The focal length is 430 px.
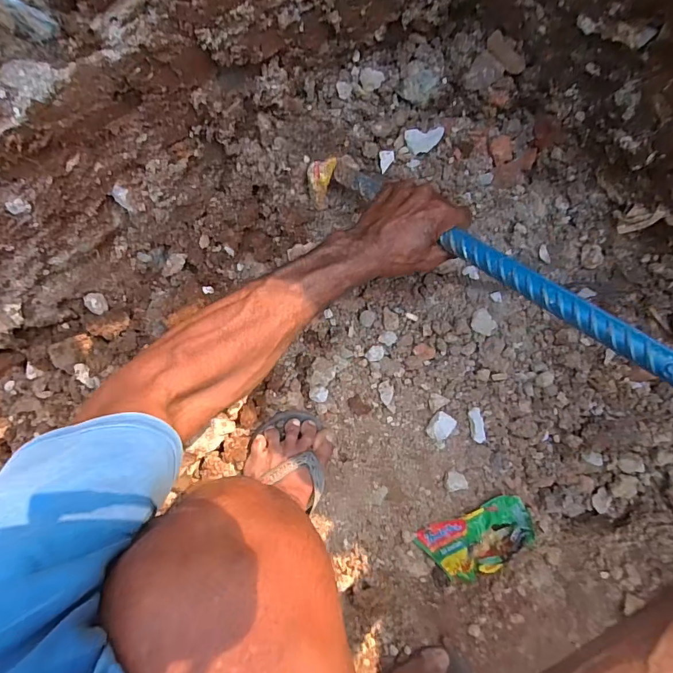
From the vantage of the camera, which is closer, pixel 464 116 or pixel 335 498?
pixel 464 116

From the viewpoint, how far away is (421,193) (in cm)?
41.7

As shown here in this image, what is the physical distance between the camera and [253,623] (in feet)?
0.516

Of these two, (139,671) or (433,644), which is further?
(433,644)

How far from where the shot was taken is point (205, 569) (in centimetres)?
16.7

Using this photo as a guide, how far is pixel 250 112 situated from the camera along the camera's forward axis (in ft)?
1.568

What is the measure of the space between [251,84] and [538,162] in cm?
34.3

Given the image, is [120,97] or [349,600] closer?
[120,97]

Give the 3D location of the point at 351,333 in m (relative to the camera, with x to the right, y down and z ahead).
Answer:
(0.021, -0.004, 0.603)

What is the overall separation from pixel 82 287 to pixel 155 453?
42.2 cm

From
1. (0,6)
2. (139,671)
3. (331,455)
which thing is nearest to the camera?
(139,671)

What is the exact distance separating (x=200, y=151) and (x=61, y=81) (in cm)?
18.1

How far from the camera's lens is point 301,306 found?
0.372 metres

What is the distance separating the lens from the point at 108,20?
319 millimetres

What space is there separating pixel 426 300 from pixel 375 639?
48.8 centimetres

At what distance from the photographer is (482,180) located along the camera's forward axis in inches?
20.96

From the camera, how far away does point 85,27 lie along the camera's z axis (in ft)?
1.023

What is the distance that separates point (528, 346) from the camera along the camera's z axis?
56.3 cm

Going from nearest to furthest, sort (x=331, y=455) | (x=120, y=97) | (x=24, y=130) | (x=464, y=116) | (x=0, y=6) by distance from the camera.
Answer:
(x=0, y=6), (x=24, y=130), (x=120, y=97), (x=464, y=116), (x=331, y=455)

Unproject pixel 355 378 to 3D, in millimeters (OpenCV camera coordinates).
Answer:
(27, 59, 603)

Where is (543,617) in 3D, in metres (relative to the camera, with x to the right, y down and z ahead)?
(0.282, 0.383, 0.591)

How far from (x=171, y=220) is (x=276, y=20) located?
26.6cm

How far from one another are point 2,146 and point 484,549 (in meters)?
0.673
